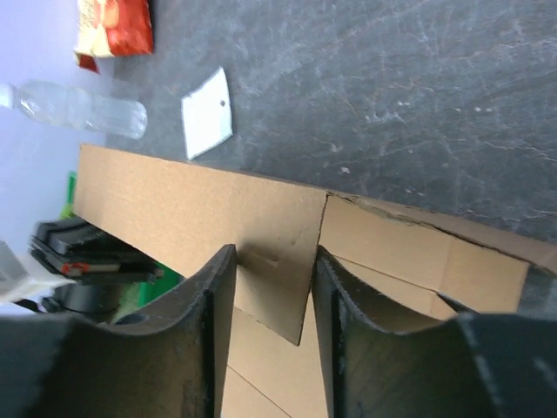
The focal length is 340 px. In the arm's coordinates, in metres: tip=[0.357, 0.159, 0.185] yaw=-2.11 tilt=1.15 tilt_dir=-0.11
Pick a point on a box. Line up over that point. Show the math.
Box: pixel (416, 254)
Going straight down, the gripper lands at: (271, 251)
Error right in the picture ~ 0.001 m
Error up in the picture ~ -0.007 m
Picture right, in the arm's axes = (cos(yaw), sin(yaw)) = (cos(-2.11), sin(-2.11)) = (-0.513, -0.858)
Picture up, in the arm's axes = (-sin(yaw), cos(yaw)) = (0.858, -0.513)
Move = error right * picture right + error up * picture up = 0.001 * (-0.513, -0.858) + (-0.007) * (0.858, -0.513) = (-0.007, 0.003) m
Goal = tip + move = (0.357, 0.159) + (-0.007, 0.003) = (0.350, 0.162) m
Length of the move = sqrt((-0.007)**2 + 0.003**2) = 0.008 m
Already lined up (within 0.02 m)? 0.008 < 0.02, so yes
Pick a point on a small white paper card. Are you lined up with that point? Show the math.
Small white paper card: pixel (205, 108)
Going straight down, the gripper lands at: (271, 251)
Error right in the picture ~ -0.276 m
Error up in the picture ~ 0.190 m
Picture right, in the arm's axes = (cos(yaw), sin(yaw)) = (cos(-2.11), sin(-2.11)) = (-0.513, -0.858)
Picture up, in the arm's axes = (-sin(yaw), cos(yaw)) = (0.858, -0.513)
Move = error right * picture right + error up * picture up = -0.276 * (-0.513, -0.858) + 0.190 * (0.858, -0.513) = (0.305, 0.139) m
Goal = tip + move = (0.357, 0.159) + (0.305, 0.139) = (0.662, 0.298) m
Length of the move = sqrt(0.305**2 + 0.139**2) = 0.335 m
Lined up (within 0.02 m)? 0.335 >= 0.02, so no
